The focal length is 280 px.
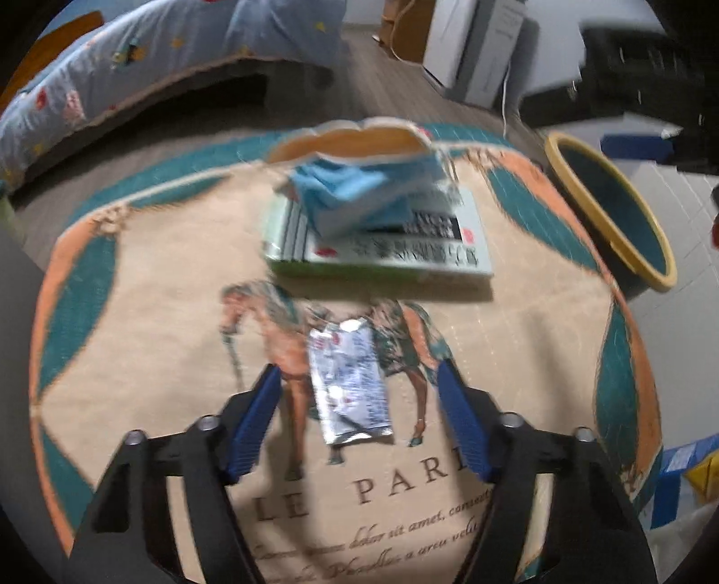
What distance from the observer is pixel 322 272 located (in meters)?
0.145

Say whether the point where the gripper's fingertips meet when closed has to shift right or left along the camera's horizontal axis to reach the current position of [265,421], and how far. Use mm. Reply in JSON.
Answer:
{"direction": "left", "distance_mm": 34}

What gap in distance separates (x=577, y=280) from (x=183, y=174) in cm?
31.7

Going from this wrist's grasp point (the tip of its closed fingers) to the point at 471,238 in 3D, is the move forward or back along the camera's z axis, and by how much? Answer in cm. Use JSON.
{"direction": "forward", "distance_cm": 2.3}

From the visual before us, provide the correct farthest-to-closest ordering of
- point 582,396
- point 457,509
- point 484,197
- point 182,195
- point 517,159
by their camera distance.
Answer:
point 517,159 → point 484,197 → point 182,195 → point 582,396 → point 457,509

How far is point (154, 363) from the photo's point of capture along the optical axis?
11.9 centimetres

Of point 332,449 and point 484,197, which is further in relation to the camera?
point 484,197

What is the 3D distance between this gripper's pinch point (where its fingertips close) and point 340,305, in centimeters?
3.6

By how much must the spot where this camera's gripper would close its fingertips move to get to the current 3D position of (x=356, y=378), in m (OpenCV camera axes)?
(-0.002, 0.003, -0.006)

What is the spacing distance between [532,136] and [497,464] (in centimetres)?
112.0

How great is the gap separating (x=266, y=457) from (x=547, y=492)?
6.04 inches

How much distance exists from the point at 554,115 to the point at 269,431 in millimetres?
189

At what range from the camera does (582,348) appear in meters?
0.141

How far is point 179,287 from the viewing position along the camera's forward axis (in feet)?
0.463

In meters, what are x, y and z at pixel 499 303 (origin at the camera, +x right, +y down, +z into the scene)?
(0.085, 0.004, 0.156)

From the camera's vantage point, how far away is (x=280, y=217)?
0.479ft

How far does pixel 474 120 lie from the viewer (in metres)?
0.799

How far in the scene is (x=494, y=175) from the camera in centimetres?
20.3

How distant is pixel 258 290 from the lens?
0.481 ft

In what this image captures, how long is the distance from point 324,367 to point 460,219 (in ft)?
0.386

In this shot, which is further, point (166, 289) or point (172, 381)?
point (166, 289)

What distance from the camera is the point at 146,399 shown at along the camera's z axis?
4.26 inches

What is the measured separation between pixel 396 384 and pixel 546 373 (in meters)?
0.094

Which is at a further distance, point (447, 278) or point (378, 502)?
point (447, 278)

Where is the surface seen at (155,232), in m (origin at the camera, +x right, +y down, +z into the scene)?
(-0.145, -0.046, 0.153)

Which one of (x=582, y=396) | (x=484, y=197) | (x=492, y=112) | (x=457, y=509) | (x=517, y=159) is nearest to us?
(x=457, y=509)

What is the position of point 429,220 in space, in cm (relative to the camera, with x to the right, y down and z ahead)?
(4.1, -4.5, 15.4)
